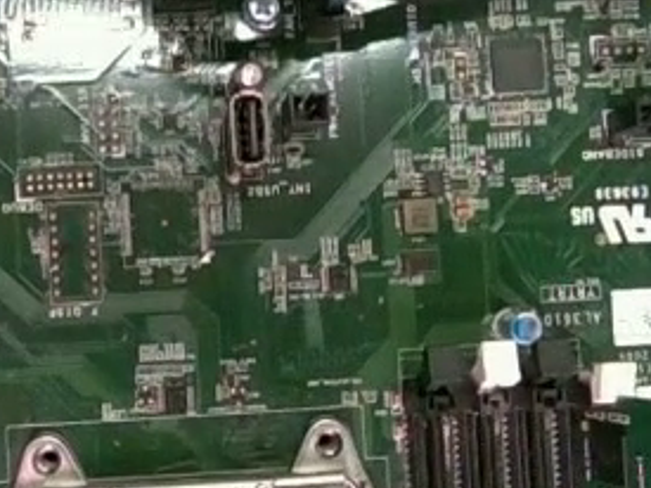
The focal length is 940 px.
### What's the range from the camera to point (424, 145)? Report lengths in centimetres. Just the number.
19.9

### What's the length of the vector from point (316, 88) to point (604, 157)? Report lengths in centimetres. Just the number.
6.1

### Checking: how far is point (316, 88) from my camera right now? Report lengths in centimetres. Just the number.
19.5

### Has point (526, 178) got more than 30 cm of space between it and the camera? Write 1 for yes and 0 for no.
0

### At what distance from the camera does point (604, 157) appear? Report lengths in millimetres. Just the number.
206

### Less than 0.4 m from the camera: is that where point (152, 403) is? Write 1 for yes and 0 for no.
1

